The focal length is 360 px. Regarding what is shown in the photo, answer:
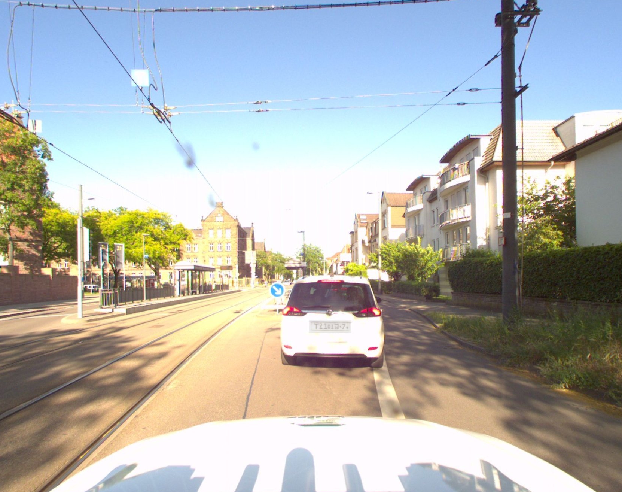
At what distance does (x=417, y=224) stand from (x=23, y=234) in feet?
132

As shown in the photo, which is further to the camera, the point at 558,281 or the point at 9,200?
the point at 9,200

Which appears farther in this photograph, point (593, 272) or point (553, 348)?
point (593, 272)

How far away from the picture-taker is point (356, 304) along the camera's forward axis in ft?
19.5

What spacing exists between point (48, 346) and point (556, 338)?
1119 centimetres

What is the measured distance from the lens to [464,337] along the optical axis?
29.4ft

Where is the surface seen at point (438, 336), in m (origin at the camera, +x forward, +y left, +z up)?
(9.91, -3.55, -2.49)

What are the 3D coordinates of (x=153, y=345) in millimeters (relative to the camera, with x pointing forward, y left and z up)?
(8870, 3923, -2452)

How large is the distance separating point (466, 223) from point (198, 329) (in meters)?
21.6

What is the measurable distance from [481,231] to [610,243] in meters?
15.5

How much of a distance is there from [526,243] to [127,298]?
22.7 m

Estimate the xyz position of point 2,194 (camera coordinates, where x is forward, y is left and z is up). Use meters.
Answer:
(31.78, 26.64, 4.24)

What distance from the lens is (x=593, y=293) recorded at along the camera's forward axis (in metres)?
9.96

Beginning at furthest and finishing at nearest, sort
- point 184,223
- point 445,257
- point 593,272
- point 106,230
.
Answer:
point 184,223, point 106,230, point 445,257, point 593,272

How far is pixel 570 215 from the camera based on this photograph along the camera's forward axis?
1863cm

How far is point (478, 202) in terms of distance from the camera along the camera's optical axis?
2505cm

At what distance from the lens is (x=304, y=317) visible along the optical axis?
5.89 metres

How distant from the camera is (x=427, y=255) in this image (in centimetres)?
2851

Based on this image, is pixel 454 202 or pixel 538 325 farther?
pixel 454 202

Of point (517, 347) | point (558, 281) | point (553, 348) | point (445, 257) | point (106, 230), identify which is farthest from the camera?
point (106, 230)

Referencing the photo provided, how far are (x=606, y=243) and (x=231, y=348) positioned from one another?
10272 mm

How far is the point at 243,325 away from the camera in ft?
40.5

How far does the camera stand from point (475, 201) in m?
25.3
